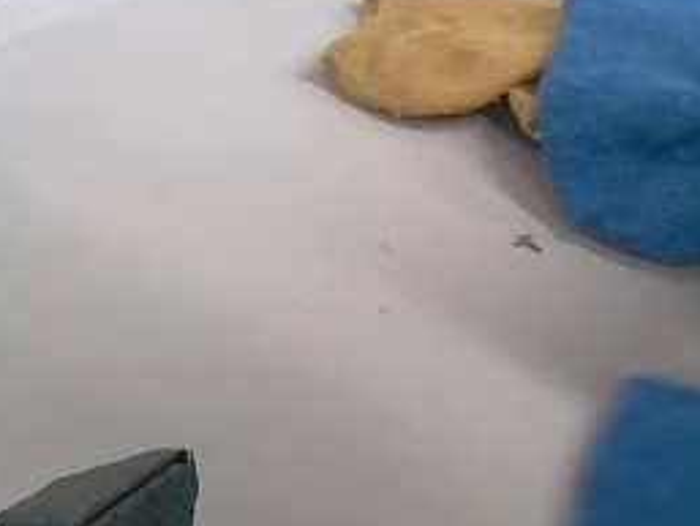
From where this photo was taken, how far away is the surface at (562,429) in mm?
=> 225 millimetres.
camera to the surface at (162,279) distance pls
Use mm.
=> 254 millimetres.
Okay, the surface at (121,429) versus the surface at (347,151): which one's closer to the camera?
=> The surface at (121,429).
